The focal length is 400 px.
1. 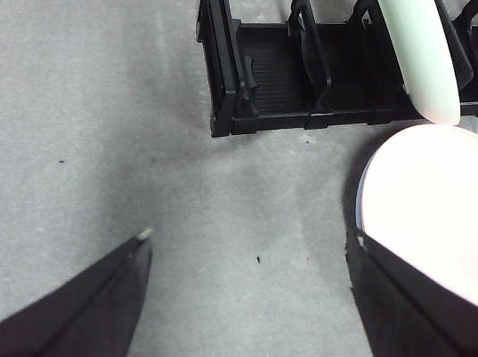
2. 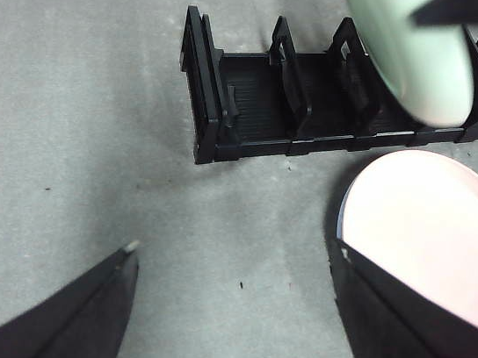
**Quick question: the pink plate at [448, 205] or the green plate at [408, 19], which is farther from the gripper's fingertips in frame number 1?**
pink plate

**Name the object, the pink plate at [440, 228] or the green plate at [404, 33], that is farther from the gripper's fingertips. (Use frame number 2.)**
pink plate

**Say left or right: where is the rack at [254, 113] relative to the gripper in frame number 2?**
right

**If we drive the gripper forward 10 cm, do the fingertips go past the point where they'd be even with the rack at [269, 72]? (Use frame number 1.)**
No.

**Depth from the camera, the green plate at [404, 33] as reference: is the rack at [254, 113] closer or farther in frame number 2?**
farther

